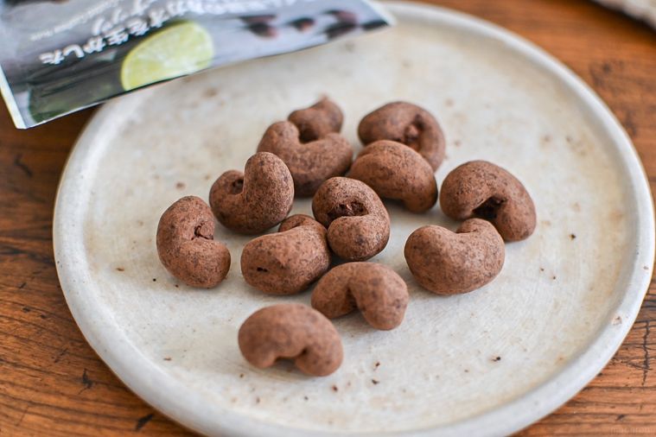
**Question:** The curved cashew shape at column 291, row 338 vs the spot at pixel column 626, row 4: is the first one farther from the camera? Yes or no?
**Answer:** No.

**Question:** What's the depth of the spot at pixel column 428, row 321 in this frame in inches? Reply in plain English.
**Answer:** 11.8 inches.

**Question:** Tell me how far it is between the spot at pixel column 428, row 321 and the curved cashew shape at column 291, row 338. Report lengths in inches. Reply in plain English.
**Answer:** approx 1.7 inches

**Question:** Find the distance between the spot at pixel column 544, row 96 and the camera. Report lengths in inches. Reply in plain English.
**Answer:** The camera is 14.5 inches from the spot at pixel column 544, row 96.

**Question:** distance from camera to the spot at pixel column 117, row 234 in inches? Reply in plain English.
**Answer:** 12.7 inches, roughly.

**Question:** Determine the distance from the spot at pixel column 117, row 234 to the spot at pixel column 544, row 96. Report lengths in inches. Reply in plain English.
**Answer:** It comes to 5.7 inches.

